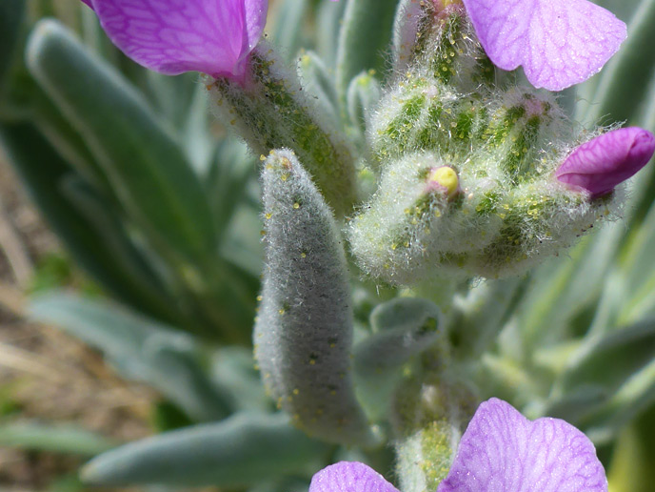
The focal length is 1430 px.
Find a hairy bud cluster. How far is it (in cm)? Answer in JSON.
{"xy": [466, 168], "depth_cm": 9.8}
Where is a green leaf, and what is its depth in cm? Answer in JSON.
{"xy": [126, 144], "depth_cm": 13.4}
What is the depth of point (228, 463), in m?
0.129
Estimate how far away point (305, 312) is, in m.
0.100
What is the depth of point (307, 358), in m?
0.104
